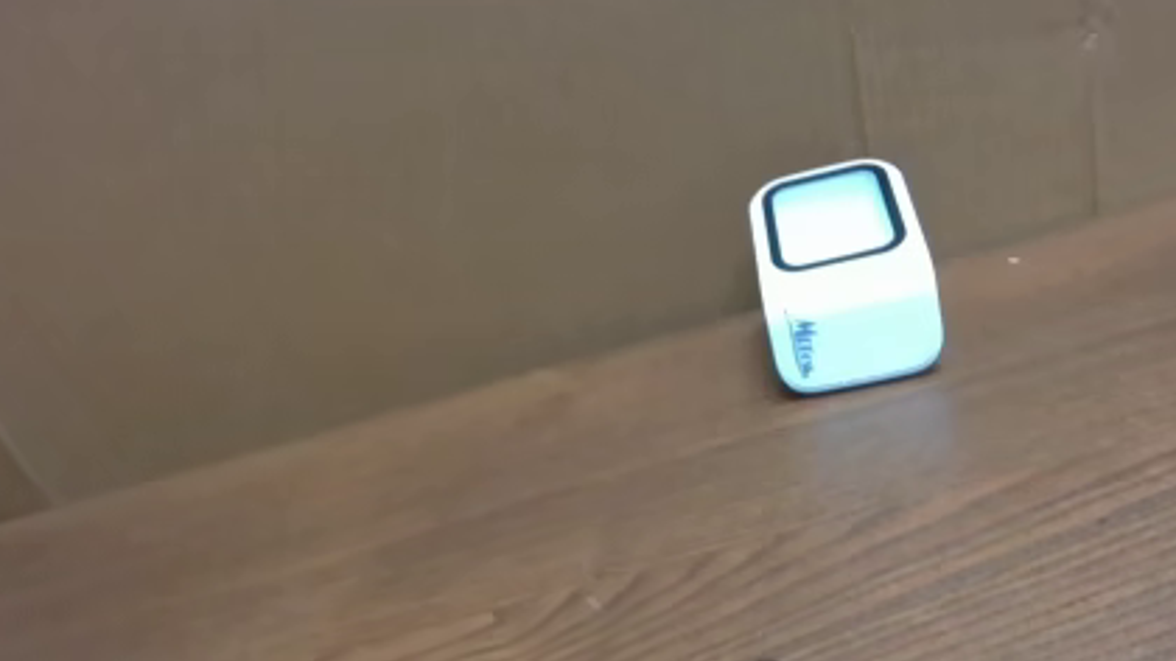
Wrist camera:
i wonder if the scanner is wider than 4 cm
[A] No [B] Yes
B
